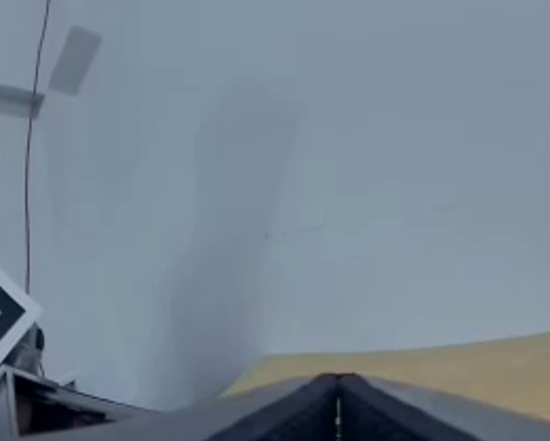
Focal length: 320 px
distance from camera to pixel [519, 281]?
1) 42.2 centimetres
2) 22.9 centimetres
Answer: 1
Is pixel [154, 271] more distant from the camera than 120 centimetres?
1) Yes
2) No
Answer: 2
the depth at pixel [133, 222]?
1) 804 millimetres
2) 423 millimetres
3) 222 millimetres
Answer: 1
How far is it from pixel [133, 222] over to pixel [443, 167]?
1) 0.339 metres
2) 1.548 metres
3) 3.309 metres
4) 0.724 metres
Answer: 4
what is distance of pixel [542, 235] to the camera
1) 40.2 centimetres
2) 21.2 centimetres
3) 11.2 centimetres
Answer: 1
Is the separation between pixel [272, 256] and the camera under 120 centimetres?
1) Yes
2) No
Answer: 1
